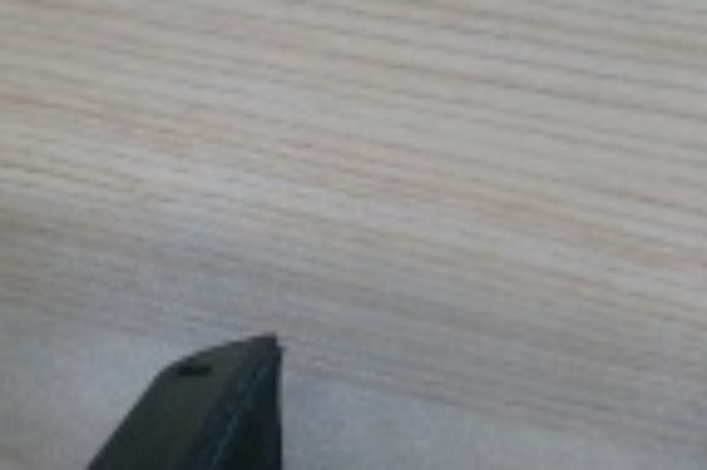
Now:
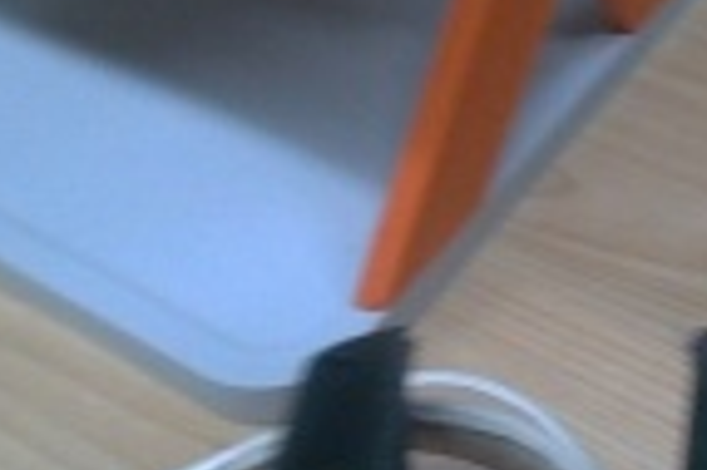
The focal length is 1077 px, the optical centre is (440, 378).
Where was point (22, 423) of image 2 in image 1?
out of view
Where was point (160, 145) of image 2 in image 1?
out of view
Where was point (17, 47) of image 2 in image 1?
out of view
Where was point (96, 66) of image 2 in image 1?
out of view
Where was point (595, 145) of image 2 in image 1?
out of view
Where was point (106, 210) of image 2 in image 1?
out of view
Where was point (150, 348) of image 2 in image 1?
out of view
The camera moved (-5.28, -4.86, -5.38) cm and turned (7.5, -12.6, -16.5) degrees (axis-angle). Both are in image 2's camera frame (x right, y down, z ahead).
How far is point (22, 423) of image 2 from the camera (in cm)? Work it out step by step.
In image 1: out of view, so can't triangulate
Estimated depth ≈ 21.5 cm
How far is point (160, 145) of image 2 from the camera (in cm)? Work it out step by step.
In image 1: out of view, so can't triangulate
Estimated depth ≈ 25.3 cm
